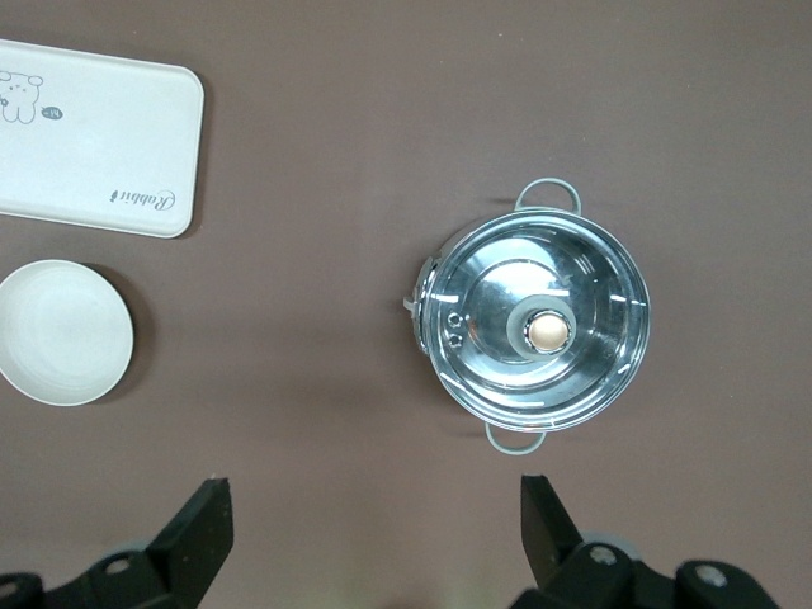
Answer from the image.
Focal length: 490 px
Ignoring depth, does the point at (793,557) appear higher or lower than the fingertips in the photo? lower
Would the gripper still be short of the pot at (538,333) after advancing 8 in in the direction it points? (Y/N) Y
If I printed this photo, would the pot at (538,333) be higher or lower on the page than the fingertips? higher
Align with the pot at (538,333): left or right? right
